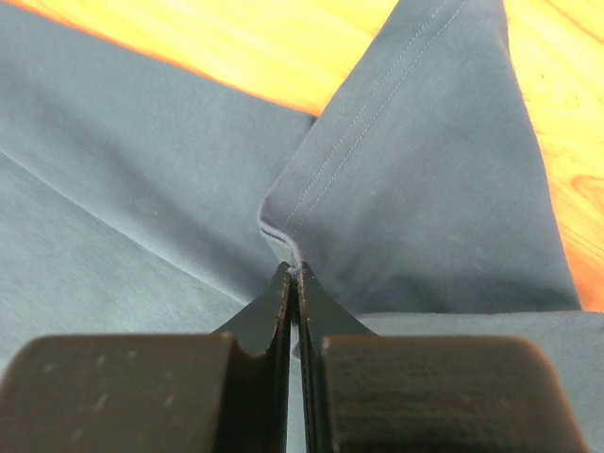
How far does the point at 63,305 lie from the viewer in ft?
0.620

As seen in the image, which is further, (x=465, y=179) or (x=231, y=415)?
(x=465, y=179)

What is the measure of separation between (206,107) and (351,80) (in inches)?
2.62

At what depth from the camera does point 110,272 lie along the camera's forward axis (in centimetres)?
18.4

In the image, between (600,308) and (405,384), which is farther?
(600,308)

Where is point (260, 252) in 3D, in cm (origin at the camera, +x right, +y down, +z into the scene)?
(-1.7, 1.3, 17.3)

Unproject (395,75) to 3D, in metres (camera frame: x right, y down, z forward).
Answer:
(0.041, -0.063, 0.154)

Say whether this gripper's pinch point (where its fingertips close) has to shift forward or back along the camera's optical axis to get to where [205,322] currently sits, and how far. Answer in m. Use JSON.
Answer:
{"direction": "forward", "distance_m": 0.034}

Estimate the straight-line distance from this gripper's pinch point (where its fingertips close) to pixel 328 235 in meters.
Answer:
0.027

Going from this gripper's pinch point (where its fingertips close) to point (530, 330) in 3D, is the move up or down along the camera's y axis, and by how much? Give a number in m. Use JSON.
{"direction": "down", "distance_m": 0.023}

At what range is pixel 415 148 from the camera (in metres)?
0.158

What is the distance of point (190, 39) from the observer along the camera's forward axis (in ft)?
0.541

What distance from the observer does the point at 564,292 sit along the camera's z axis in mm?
154

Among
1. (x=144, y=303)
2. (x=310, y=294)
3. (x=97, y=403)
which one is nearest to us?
(x=97, y=403)

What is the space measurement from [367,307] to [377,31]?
0.123 m

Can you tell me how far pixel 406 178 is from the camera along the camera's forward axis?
0.524 ft

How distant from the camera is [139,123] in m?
0.171

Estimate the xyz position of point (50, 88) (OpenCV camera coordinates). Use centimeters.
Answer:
(-11.8, -6.5, 17.2)

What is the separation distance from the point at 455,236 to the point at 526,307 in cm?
4.4

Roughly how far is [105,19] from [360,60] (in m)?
0.119

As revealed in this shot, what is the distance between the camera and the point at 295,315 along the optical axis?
0.093 metres

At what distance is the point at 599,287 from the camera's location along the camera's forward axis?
166 mm

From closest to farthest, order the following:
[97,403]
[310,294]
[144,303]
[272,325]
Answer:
[97,403] → [272,325] → [310,294] → [144,303]

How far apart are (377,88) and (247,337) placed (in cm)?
12.2

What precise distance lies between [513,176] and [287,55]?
0.111 metres

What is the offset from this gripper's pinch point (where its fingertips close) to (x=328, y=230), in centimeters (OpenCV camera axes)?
(1.5, -1.8, 1.5)

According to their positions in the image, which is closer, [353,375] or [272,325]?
[353,375]
